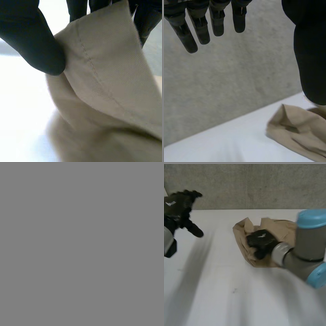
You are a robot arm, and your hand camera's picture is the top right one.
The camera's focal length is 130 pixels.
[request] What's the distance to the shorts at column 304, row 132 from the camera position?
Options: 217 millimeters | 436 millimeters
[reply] 436 millimeters
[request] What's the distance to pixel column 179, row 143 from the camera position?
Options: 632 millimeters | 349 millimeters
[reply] 632 millimeters
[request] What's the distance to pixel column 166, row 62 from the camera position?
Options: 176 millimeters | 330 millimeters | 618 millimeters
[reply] 618 millimeters
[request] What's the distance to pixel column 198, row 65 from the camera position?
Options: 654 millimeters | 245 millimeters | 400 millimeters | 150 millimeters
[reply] 654 millimeters
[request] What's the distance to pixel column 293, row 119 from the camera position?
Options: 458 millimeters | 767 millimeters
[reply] 458 millimeters
